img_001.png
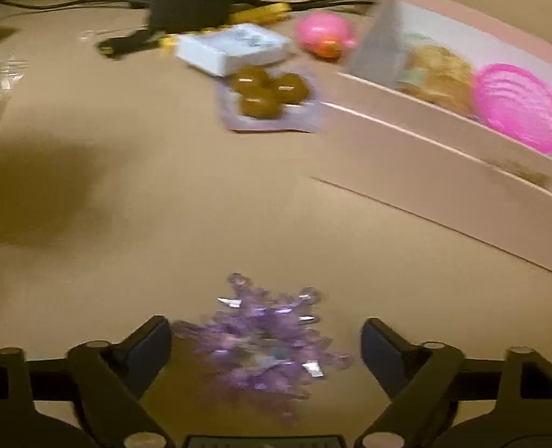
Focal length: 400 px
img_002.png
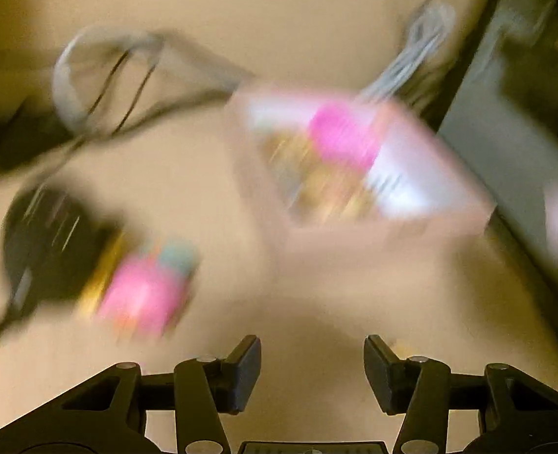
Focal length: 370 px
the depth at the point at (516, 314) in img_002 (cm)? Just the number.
28.1
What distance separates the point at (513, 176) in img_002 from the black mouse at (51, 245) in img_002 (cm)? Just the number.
38.6
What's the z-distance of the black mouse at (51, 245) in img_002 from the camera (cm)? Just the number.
16.0
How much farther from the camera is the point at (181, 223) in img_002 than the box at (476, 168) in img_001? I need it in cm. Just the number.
11.1
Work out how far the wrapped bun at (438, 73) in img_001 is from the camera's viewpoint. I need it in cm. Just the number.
24.7
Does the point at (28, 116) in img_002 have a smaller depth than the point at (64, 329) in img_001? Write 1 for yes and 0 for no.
0
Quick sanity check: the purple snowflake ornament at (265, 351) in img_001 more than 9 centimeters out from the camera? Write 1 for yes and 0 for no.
1
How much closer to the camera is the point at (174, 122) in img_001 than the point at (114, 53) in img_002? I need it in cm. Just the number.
7.9
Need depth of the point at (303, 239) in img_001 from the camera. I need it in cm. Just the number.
19.3
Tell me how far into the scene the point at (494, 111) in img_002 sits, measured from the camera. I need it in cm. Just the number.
32.6
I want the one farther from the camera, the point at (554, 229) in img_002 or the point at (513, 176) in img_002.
point at (513, 176) in img_002
